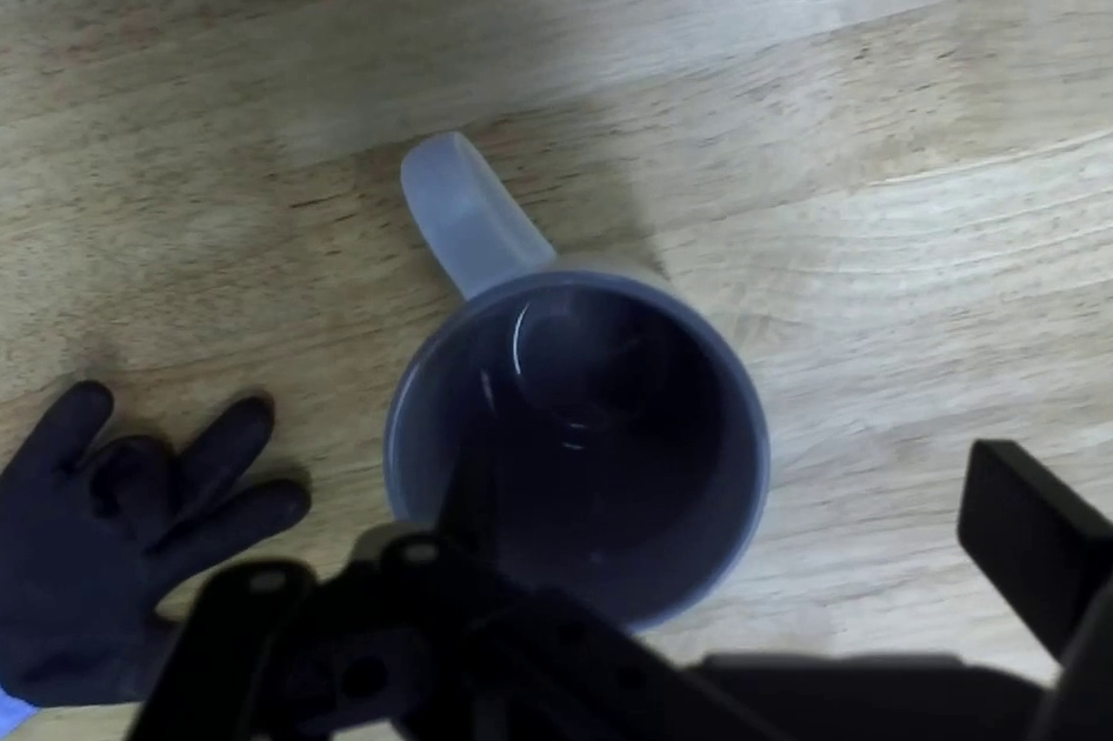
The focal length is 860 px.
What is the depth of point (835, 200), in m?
0.294
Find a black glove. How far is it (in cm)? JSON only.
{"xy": [92, 531], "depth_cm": 31.8}
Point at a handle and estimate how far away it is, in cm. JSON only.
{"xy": [490, 246], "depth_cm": 20.0}
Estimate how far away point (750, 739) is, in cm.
7.5
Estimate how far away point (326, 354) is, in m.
0.317
